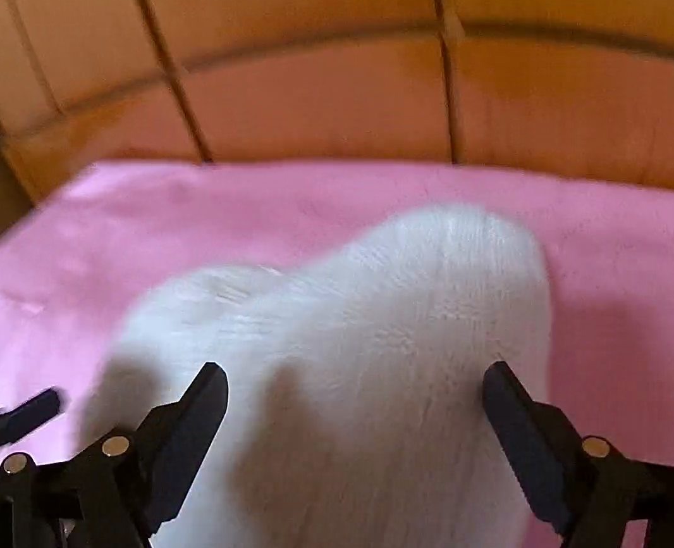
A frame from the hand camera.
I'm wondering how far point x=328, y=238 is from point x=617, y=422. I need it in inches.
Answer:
About 11.2 in apart.
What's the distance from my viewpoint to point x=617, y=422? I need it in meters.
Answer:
It's 0.182 m away.
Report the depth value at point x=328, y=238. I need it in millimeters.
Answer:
Approximately 360 mm.
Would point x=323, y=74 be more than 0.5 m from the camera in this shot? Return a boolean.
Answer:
false
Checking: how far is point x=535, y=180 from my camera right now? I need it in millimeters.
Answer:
371 mm.
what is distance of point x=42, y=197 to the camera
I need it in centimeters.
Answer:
Point x=42, y=197 sits about 78.3 cm away.
